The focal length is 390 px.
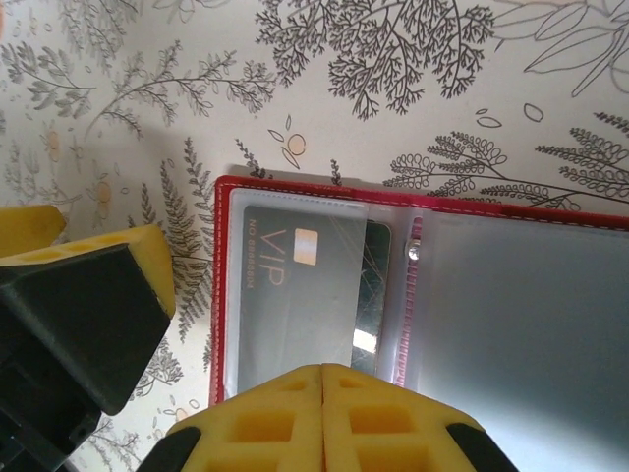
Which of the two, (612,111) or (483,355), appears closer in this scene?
(612,111)

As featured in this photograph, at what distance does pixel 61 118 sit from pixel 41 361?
0.522 feet

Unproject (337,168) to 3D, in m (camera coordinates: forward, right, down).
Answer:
(0.126, 0.007, -0.022)

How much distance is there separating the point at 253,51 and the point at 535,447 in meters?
0.153

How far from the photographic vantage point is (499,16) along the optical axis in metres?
0.096

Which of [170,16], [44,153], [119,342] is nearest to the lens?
[119,342]

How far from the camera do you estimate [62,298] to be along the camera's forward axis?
11.1 cm

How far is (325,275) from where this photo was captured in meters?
0.129

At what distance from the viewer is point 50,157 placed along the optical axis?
0.228m

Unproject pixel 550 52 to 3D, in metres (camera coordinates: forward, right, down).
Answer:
(0.091, 0.056, -0.044)

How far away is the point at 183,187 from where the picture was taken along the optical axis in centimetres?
16.7

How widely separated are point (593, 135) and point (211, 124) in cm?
12.7

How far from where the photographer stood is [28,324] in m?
0.108

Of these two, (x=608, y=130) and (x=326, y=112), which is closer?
(x=608, y=130)

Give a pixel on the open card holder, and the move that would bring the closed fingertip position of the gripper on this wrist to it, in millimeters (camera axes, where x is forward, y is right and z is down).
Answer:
[511,295], offset (9, 51, -20)

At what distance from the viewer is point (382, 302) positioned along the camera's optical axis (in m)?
0.120

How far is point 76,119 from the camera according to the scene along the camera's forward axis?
0.208 meters

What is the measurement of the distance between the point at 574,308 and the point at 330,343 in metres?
0.072

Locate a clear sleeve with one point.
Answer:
[234,324]
